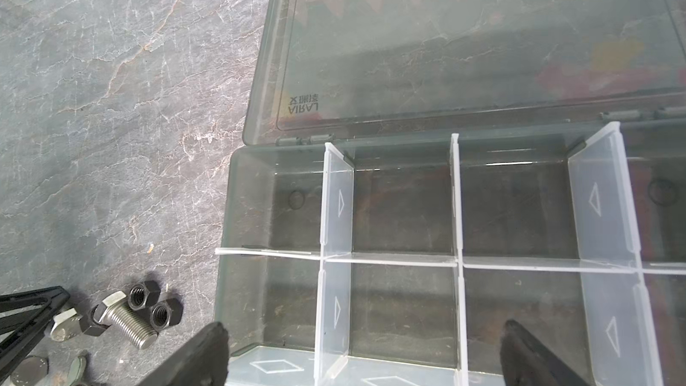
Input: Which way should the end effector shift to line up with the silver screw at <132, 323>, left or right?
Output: Left
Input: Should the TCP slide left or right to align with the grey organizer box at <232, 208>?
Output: Left
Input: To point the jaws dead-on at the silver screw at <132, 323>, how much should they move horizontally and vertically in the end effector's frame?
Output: 18.9 cm to the left; 11.9 cm down
